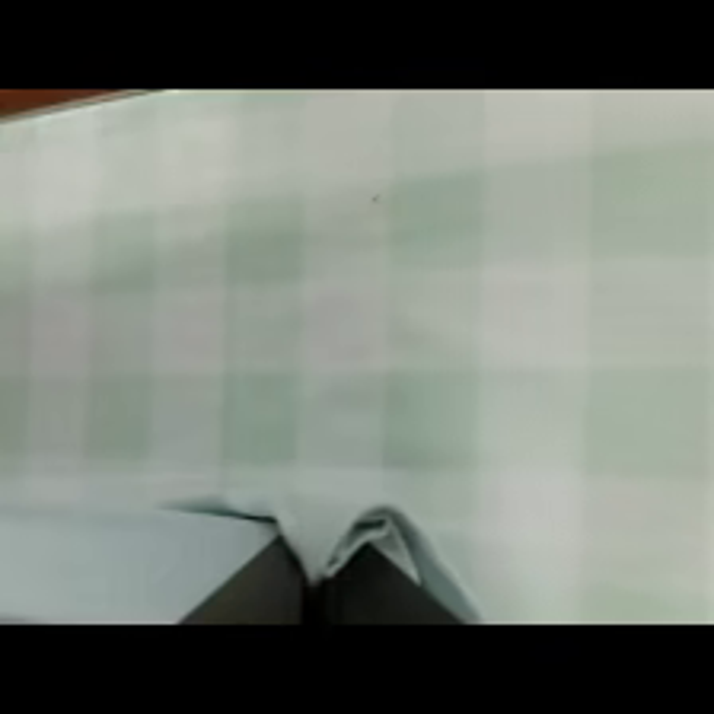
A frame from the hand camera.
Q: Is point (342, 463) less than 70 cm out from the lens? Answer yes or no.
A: Yes.
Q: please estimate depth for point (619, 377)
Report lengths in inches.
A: 10.5 in.
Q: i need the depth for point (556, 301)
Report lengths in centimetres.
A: 27.7 cm.
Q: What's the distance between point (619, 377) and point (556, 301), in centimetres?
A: 3.7 cm.
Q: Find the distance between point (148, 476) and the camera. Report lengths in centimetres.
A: 35.2 cm.
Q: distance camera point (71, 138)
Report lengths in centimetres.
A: 37.9 cm.
